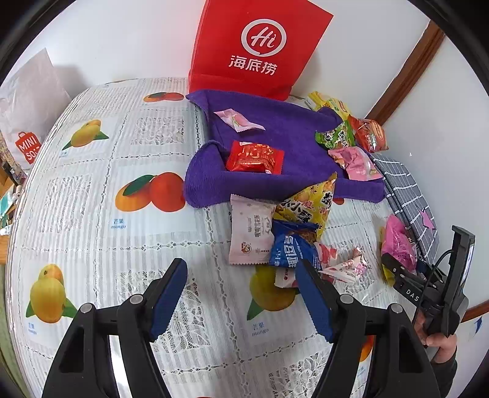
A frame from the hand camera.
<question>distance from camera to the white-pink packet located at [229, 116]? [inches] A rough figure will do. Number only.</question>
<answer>11</answer>
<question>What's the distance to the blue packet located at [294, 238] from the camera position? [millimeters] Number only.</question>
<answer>184</answer>
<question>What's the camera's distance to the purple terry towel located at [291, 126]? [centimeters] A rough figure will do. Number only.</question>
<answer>34</answer>
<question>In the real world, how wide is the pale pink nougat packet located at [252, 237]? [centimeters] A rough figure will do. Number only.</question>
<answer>4</answer>
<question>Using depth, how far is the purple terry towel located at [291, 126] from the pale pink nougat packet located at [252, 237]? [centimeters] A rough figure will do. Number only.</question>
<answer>27</answer>
